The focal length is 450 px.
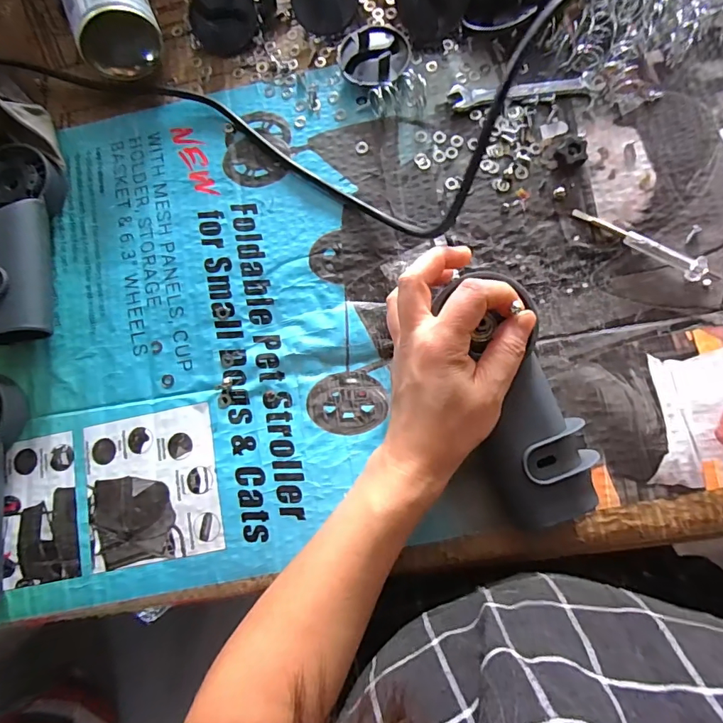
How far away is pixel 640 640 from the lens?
0.212m

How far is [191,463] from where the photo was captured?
1.079ft

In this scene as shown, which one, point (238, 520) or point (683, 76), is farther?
point (683, 76)

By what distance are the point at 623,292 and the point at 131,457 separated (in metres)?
0.386

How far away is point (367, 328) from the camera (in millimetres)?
339

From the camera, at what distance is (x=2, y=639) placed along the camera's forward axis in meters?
1.027

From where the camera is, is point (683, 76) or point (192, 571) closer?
point (192, 571)

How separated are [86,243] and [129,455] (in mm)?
178

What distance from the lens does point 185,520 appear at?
1.054ft

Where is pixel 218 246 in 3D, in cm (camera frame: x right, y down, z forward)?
(-11.5, -9.2, 34.9)

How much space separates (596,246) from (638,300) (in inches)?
1.97

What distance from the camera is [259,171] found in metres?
0.358

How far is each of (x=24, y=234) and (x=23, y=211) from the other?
0.018 meters

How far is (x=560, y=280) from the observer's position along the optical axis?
13.55 inches

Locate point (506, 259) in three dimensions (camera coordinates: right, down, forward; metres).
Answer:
(0.109, -0.078, 0.345)

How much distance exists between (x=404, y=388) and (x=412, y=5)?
0.990 feet

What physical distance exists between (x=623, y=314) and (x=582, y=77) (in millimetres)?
192

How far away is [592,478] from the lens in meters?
0.324

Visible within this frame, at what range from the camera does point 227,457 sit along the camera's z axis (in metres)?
0.328

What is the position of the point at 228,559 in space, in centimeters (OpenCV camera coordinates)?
(-9.4, 13.8, 31.8)
